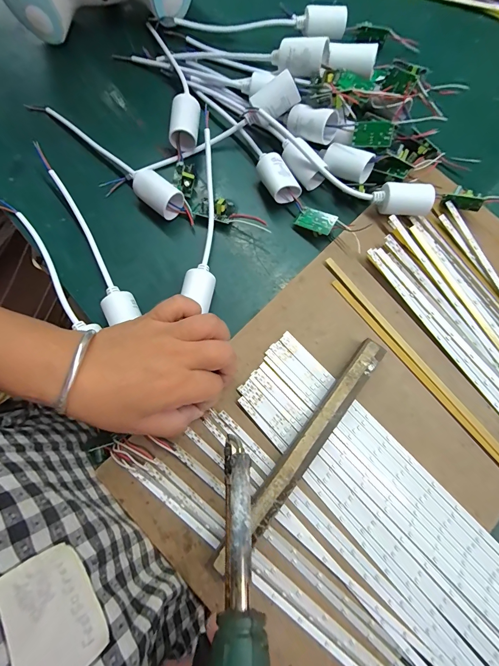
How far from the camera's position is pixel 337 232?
0.308m

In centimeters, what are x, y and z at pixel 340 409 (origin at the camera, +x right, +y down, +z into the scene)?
(7.4, 6.3, 25.8)

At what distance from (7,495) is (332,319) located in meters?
0.261

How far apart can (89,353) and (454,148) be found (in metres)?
0.401

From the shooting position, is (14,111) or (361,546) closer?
(361,546)

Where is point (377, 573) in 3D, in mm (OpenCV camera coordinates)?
(103, 192, 251)

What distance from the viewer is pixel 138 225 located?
31.5 cm

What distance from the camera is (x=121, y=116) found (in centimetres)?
35.2

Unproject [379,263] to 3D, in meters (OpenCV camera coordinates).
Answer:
(0.121, -0.065, 0.292)

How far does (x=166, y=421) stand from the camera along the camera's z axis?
235 millimetres

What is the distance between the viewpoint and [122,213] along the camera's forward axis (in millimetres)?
316

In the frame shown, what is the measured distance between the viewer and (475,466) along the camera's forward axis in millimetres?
267

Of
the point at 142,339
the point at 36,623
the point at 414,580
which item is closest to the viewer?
the point at 36,623

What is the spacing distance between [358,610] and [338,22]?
554 mm

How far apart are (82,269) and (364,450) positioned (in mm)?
302

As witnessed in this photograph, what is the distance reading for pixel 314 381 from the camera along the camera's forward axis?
279mm

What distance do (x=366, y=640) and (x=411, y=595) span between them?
0.048 m

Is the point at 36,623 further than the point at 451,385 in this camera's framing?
No

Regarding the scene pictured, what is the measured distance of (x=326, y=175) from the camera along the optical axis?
0.985 ft

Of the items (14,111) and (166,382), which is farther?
(14,111)

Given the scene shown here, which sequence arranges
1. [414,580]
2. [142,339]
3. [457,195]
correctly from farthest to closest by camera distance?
[457,195], [414,580], [142,339]

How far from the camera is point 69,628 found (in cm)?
15.6

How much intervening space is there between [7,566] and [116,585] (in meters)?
0.067
